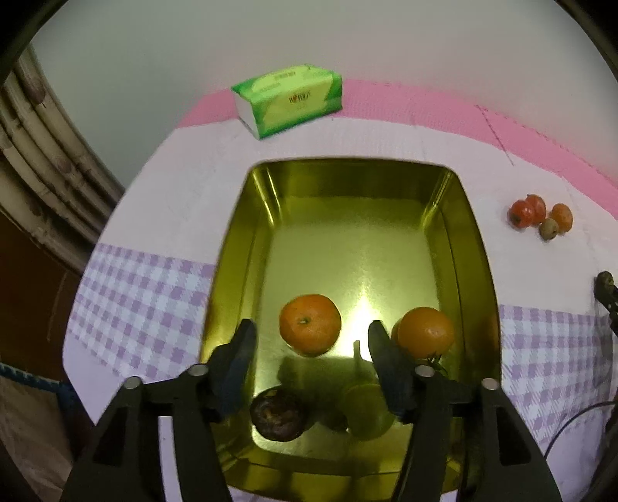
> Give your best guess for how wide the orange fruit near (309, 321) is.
3.8 centimetres.
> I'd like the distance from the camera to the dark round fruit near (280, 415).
11.8 centimetres.
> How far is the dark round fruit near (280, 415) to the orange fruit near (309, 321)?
6.1 centimetres.
